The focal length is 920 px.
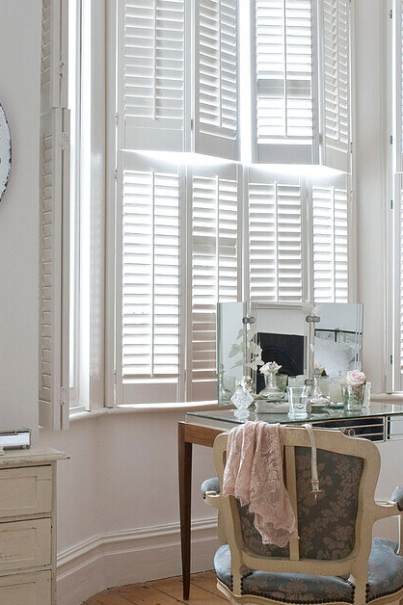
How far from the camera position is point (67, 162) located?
3.29 metres

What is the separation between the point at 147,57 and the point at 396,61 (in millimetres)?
1491

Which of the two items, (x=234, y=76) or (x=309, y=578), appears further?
(x=234, y=76)

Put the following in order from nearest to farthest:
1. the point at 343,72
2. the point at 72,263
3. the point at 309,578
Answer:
the point at 309,578 < the point at 72,263 < the point at 343,72

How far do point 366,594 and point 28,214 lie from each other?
1.71m

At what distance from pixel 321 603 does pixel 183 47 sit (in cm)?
268

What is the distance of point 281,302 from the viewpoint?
4.44 metres

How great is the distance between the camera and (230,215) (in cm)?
459

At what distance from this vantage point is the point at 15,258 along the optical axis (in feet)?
10.6

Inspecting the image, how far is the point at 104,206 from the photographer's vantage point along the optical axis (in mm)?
4158

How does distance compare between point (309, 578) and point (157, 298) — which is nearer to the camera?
point (309, 578)

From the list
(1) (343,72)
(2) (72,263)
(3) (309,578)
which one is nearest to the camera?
(3) (309,578)

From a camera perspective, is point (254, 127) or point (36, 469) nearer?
point (36, 469)

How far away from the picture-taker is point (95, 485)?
13.5ft

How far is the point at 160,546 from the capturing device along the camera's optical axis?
14.2 ft

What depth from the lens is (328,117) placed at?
4.83 metres

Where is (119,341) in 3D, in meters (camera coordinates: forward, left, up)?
(4.20, 0.38, -0.18)

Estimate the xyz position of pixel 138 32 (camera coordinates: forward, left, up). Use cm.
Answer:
(427, 29, 126)

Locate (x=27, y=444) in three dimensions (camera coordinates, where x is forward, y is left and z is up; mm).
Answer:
(2959, 562, -459)

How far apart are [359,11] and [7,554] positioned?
3.56 metres

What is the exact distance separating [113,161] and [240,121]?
818 mm

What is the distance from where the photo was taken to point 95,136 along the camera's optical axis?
13.5ft

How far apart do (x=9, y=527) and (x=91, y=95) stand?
207 centimetres
